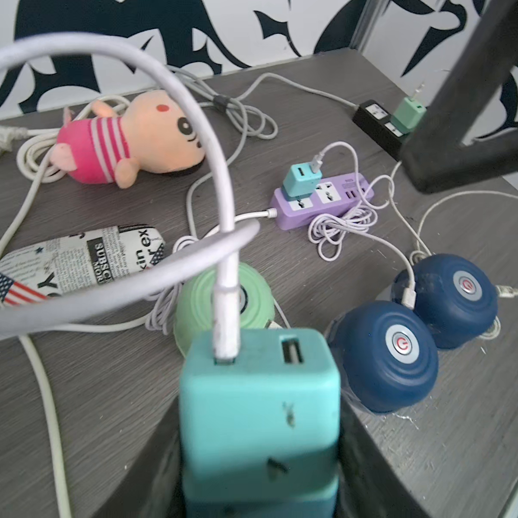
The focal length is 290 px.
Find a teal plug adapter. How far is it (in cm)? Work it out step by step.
Location: (257, 407)
Endpoints: (180, 423), (339, 423)
Size in pixels = 339 − 180 = 159 px
Physical size ≈ 4.0 cm
Distance = focal length × physical size ÷ size in pixels = 290 × 4.0 ÷ 159 = 7.3 cm
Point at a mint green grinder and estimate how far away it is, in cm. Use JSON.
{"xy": [194, 306], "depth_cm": 21.9}
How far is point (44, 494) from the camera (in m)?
0.235
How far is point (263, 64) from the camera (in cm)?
66.0
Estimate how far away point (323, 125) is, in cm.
56.0
